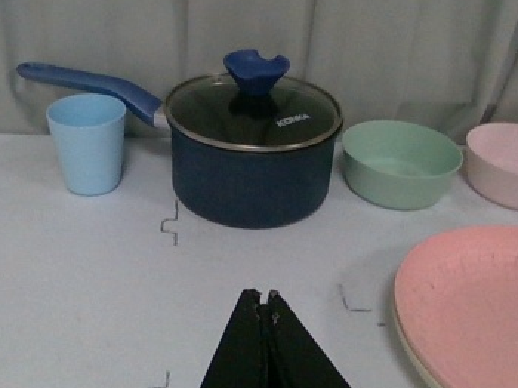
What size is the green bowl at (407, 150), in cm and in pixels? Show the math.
Actual size ≈ 11.4 cm
Edges: (344, 165), (461, 165)
Apparent size = 461 - 344 = 117 px
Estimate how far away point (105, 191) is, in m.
0.595
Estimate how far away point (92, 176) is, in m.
0.579
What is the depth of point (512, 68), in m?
0.636
